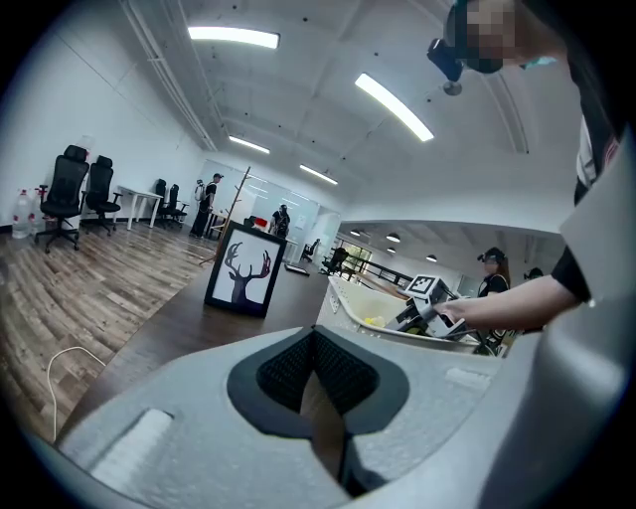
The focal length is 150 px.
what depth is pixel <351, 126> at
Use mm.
~2698 millimetres.

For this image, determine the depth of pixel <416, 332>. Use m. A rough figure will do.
~0.27 metres.

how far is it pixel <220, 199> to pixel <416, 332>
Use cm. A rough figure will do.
~533 centimetres.

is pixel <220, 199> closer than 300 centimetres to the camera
No.

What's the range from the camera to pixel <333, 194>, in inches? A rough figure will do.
~201 inches.

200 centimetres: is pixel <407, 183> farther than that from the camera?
Yes.

